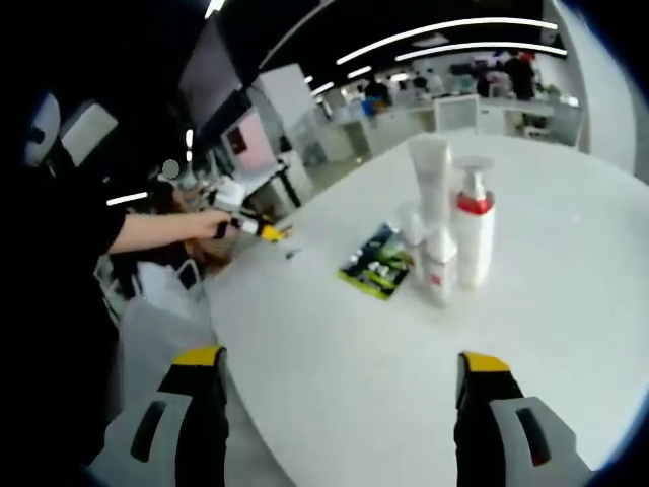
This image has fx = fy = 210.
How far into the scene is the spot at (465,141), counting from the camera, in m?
0.680
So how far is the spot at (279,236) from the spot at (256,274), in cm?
11.0
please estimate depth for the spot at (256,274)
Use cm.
48.1
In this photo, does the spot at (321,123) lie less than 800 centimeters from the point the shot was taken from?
Yes.
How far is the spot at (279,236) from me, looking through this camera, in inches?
20.5
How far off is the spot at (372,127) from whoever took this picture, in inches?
100.2
